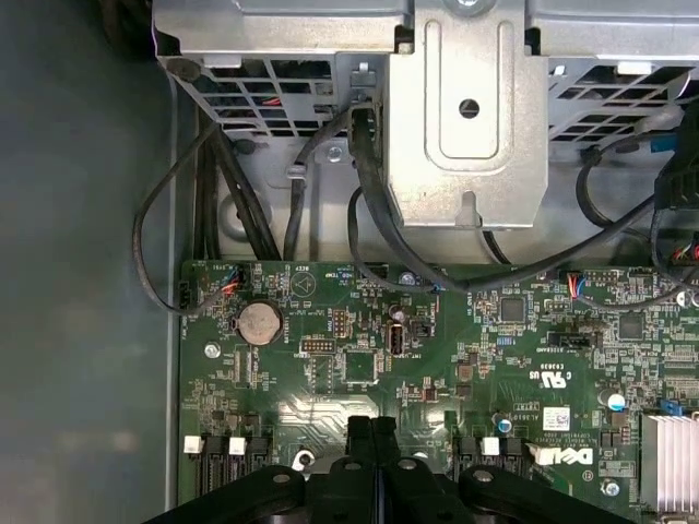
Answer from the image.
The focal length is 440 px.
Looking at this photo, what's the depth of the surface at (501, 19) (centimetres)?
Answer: 13.0 centimetres.
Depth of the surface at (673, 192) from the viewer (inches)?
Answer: 6.2 inches.
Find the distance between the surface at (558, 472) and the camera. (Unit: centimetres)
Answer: 20.9 centimetres.
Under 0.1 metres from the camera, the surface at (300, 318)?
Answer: No.
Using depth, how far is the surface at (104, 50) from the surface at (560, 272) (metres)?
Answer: 0.204 metres.
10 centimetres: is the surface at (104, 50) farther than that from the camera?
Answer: Yes.
